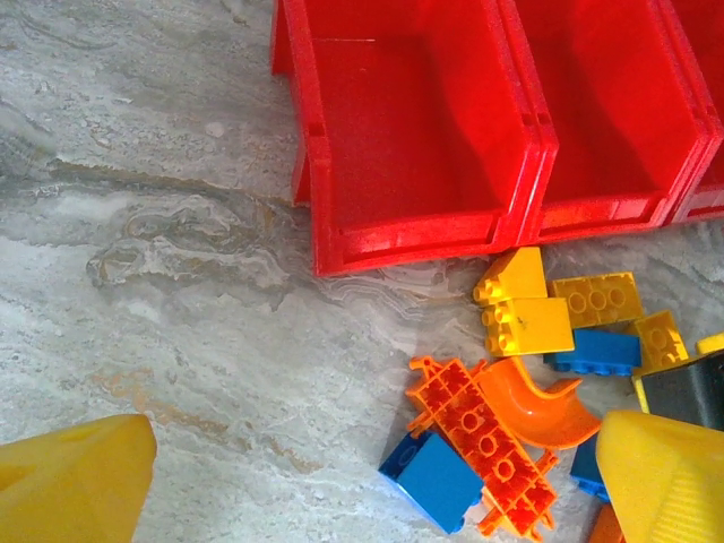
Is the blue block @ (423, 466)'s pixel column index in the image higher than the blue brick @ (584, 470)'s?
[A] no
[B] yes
[A] no

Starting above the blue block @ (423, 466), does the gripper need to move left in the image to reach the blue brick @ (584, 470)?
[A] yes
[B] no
[B] no

